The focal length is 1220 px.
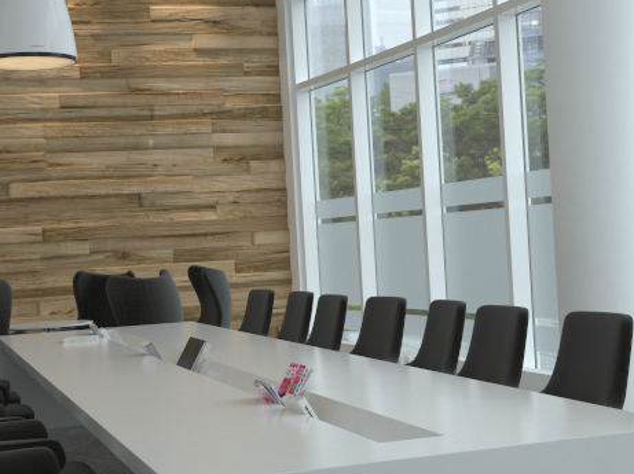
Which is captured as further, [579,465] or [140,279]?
[140,279]

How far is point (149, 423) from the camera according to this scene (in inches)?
161

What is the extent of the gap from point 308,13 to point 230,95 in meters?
1.35

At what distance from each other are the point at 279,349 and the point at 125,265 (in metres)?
7.84

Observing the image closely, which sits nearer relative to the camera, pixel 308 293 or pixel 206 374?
pixel 206 374

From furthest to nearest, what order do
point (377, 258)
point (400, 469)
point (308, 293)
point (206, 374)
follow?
point (377, 258), point (308, 293), point (206, 374), point (400, 469)

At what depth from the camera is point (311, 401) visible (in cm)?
464

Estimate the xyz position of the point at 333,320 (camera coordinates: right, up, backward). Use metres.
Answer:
(0.10, -0.53, -7.67)

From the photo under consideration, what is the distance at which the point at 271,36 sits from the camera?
14737mm

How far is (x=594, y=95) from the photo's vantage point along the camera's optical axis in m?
7.69

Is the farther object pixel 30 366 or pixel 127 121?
pixel 127 121

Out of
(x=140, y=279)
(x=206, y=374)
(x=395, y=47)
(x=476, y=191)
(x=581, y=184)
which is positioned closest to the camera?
(x=206, y=374)

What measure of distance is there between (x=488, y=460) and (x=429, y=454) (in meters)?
0.17

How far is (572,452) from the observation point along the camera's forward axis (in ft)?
11.0

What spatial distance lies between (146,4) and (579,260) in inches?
318

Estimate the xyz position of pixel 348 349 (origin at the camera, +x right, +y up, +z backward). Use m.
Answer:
(0.34, -1.20, -12.96)

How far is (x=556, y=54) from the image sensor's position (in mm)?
7842

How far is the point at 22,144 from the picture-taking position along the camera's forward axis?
13.9 metres

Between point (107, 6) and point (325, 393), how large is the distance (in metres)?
10.4

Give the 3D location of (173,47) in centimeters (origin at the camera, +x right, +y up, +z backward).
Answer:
(-169, 224, -1444)

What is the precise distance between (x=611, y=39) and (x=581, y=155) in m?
0.76

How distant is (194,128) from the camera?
14.4 m

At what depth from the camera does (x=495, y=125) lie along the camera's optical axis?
10608 millimetres
